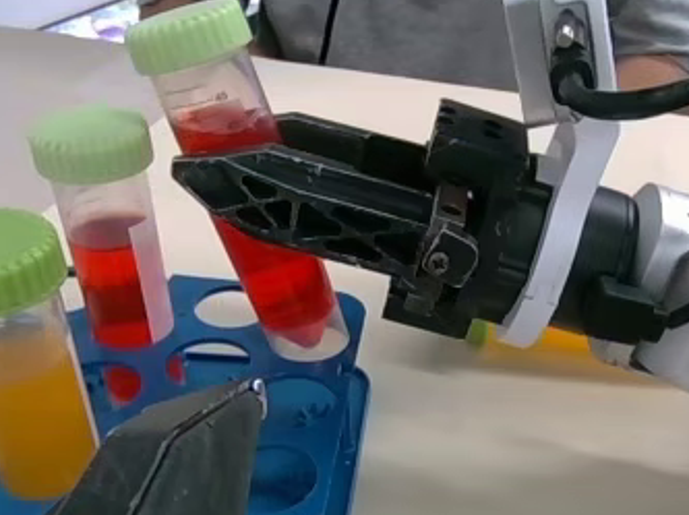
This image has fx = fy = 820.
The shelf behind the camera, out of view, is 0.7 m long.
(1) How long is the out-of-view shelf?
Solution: 0.7 m
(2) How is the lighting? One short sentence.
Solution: The scene is brightly and fairly evenly lit.
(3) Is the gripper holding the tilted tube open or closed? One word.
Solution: Closed
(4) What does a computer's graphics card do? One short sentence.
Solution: It processes and renders images for display on a screen.
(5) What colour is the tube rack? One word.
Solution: Blue
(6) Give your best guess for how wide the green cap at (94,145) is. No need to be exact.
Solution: Roughly 0.03 metres
